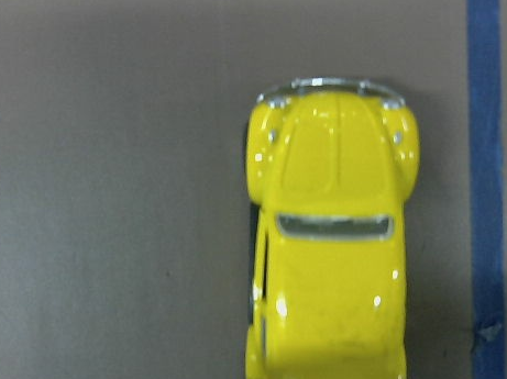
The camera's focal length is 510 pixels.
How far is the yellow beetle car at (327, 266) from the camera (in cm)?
13.8
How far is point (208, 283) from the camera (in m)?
0.17
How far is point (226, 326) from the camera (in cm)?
17.4
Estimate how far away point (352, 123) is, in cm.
13.7
